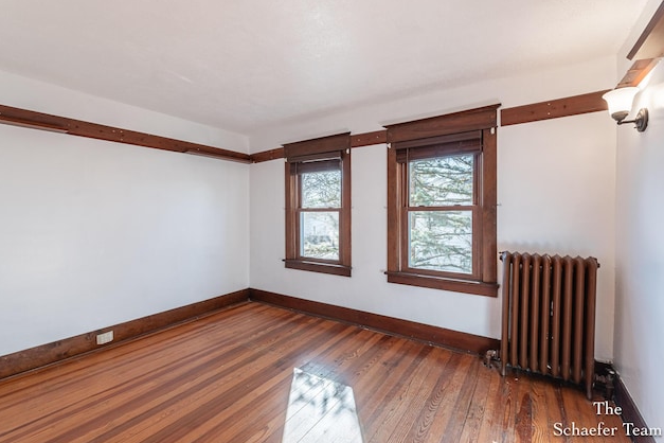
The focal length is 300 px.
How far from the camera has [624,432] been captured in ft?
5.88

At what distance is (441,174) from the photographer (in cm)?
306

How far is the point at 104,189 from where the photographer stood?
307 cm

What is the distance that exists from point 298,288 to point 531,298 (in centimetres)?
271

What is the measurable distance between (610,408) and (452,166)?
7.13 feet

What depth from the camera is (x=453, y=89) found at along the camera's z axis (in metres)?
2.86

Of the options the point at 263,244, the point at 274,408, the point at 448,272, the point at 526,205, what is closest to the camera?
the point at 274,408

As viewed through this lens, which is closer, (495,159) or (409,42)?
(409,42)

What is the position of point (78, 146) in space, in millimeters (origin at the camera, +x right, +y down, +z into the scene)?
(-2460, -727, 2904)

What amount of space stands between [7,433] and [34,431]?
0.49ft

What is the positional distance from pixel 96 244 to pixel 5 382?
1.25m

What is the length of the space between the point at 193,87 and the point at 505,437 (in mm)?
3610

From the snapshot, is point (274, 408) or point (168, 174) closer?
point (274, 408)

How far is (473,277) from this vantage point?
2.86 meters

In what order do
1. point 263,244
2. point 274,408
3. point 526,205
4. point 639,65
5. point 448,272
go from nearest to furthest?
point 639,65, point 274,408, point 526,205, point 448,272, point 263,244

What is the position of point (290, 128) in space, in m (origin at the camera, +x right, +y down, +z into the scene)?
(-0.56, -1.27, 4.06)

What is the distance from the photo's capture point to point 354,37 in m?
1.99

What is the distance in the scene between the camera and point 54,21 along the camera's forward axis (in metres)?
1.83

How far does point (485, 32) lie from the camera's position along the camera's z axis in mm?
1953

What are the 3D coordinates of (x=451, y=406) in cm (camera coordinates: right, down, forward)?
(83, 129, 206)

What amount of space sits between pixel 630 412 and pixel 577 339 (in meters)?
0.46

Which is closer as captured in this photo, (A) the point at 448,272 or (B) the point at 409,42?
(B) the point at 409,42

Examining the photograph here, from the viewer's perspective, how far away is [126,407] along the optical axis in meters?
2.09
